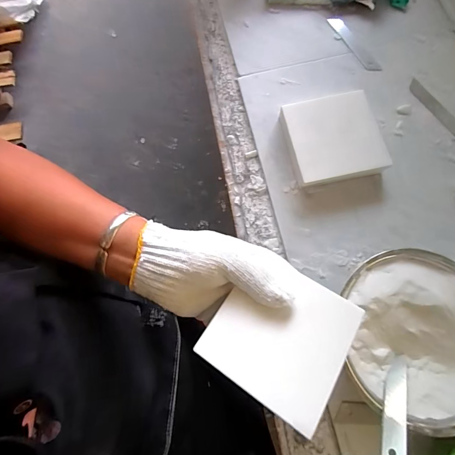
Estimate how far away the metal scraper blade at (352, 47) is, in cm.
44.7
